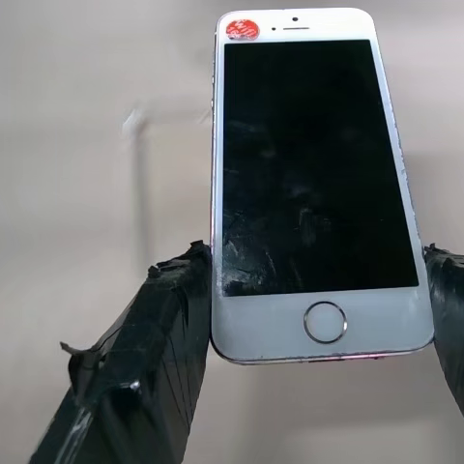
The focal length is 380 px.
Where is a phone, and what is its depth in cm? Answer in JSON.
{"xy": [320, 275], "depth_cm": 9.6}
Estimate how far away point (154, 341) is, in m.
0.062
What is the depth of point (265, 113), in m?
0.116
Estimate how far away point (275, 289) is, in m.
0.095
